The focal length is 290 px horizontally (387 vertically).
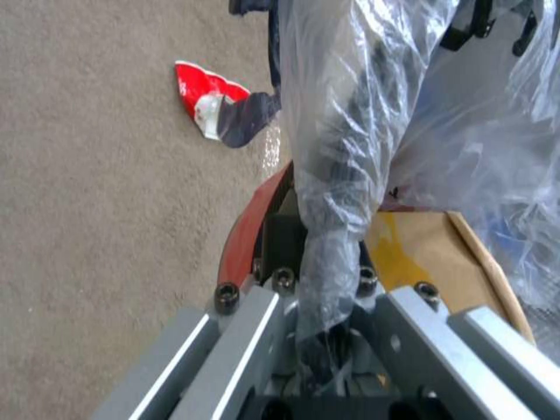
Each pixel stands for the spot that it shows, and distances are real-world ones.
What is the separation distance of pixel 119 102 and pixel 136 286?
229mm

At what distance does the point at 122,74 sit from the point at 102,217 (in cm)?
19.0

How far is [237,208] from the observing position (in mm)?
597

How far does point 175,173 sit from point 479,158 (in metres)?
0.465

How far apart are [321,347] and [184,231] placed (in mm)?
460

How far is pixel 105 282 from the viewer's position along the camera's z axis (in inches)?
16.40

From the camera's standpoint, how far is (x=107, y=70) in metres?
0.467

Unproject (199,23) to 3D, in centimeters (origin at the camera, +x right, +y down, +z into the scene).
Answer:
(-17.3, -30.0, 61.1)

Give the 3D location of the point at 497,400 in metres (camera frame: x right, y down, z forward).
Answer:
(0.043, 0.028, 0.056)

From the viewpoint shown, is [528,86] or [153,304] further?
[153,304]

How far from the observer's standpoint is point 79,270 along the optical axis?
39.7 cm

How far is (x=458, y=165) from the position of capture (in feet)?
0.580

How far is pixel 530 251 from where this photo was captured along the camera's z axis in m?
0.187

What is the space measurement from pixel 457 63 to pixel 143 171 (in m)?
0.463

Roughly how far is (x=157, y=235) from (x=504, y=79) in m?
0.470

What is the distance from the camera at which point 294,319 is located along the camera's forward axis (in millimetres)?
95

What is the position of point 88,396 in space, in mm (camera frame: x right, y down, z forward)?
(-259, 191, 381)

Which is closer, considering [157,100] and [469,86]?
[469,86]

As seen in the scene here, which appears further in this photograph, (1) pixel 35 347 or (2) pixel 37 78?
(2) pixel 37 78

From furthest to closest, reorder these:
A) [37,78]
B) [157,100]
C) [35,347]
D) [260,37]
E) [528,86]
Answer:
[260,37]
[157,100]
[37,78]
[35,347]
[528,86]

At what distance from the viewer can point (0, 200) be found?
0.355m

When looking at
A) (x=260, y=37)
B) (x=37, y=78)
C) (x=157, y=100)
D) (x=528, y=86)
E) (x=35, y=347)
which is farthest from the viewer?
(x=260, y=37)

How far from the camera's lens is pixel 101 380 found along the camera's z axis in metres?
0.394
